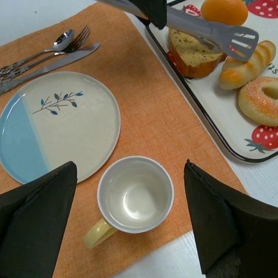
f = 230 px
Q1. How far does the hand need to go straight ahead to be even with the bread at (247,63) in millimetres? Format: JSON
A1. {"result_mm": 240}

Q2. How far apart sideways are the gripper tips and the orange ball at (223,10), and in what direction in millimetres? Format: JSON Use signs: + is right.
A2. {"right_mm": 156}

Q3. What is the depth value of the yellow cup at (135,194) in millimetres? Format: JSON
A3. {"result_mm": 326}

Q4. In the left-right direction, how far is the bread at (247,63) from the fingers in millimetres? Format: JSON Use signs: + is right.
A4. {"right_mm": 173}

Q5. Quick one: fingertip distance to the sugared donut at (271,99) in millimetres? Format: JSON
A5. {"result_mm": 294}

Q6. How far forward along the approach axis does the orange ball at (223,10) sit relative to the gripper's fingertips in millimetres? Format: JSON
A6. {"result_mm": 361}

